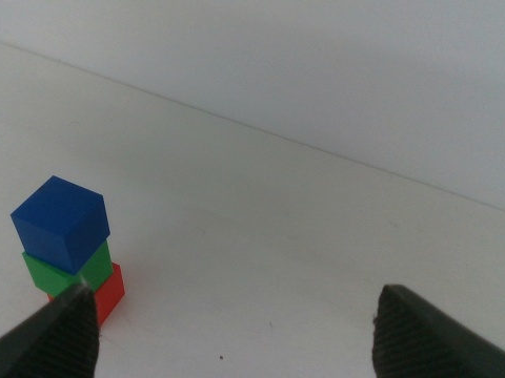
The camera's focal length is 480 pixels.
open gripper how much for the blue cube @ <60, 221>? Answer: 69 mm.
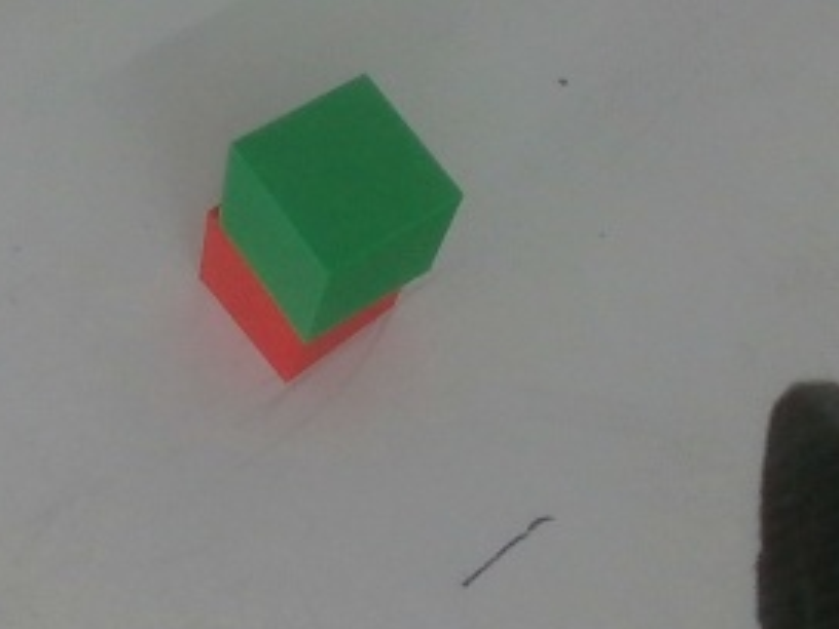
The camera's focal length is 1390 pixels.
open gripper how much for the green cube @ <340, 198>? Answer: 68 mm.
